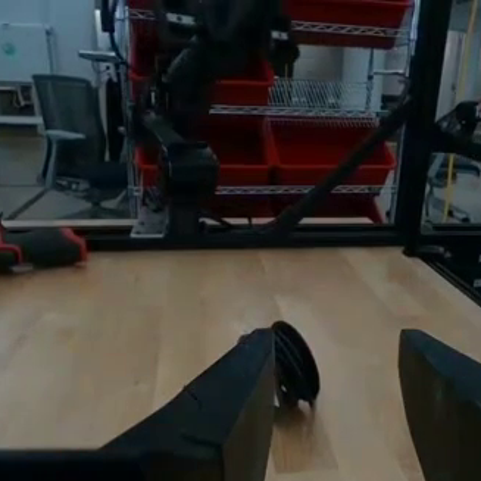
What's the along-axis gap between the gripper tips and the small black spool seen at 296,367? 8.8in
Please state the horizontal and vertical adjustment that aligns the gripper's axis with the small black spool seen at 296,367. left: 0.4in, then down: 5.5in
